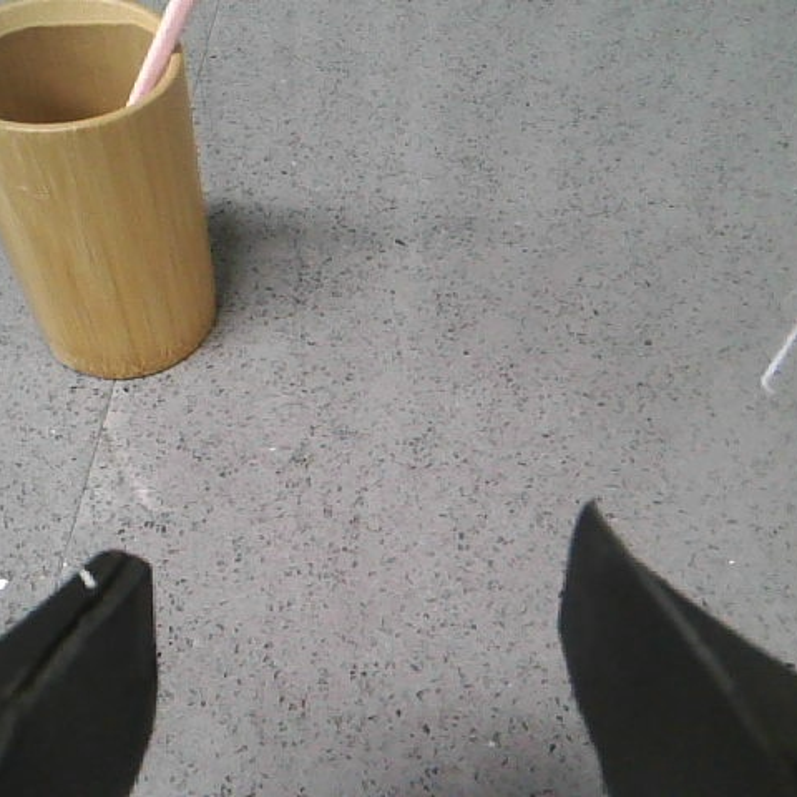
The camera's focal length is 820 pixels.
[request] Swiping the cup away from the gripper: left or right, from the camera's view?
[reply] left
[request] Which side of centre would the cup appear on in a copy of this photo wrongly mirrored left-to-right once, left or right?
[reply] right
